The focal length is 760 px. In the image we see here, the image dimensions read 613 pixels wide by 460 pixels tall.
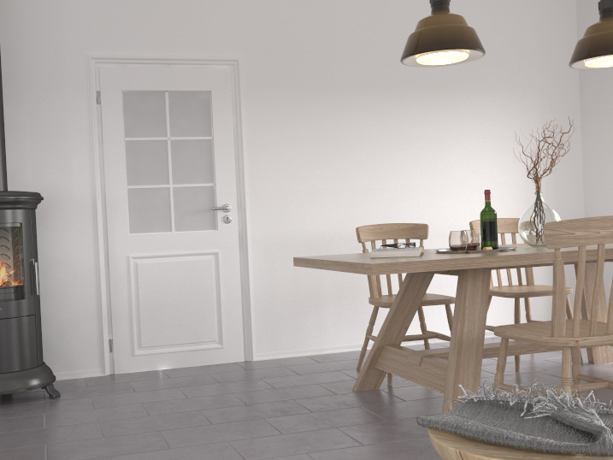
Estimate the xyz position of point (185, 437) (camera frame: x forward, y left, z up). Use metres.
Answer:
(3.34, 0.54, -0.92)

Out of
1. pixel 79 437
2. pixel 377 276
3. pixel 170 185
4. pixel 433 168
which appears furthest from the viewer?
pixel 433 168

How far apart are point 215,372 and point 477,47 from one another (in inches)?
99.9

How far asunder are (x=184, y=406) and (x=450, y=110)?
3.07 metres

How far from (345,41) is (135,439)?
3266 mm

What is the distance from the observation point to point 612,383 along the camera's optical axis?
10.2ft

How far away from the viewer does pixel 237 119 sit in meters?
5.17

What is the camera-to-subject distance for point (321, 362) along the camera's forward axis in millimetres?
5052

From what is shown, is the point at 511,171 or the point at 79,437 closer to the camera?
the point at 79,437

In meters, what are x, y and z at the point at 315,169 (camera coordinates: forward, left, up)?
(5.35, -0.06, 0.42)

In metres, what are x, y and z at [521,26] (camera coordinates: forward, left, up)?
(5.93, -1.64, 1.55)

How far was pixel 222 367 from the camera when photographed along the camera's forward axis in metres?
4.99

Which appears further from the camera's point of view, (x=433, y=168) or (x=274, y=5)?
(x=433, y=168)

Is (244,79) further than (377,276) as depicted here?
Yes

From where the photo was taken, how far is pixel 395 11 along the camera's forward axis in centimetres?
557

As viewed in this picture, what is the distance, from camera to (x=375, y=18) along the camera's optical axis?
18.1 ft

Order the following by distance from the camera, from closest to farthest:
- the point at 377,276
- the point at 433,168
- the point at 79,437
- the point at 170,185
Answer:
1. the point at 79,437
2. the point at 377,276
3. the point at 170,185
4. the point at 433,168

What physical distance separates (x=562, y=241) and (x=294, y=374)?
7.43ft

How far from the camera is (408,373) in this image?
377cm

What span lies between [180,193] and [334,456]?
8.29 ft

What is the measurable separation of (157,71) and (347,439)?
2864 mm

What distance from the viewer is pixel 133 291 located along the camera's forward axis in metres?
4.92

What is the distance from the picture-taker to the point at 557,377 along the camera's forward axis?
4.33 m
